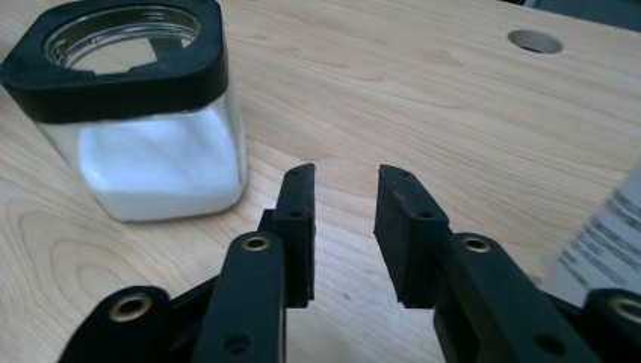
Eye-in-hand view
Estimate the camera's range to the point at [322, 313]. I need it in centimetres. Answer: Depth: 14cm.
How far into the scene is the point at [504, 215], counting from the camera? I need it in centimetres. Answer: Roughly 17cm from the viewpoint.
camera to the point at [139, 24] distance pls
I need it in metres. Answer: Somewhere near 0.15m.
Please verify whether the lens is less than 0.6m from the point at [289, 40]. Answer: yes
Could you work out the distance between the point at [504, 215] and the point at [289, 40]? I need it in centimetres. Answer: roughly 23cm
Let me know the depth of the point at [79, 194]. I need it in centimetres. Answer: About 18cm from the camera.
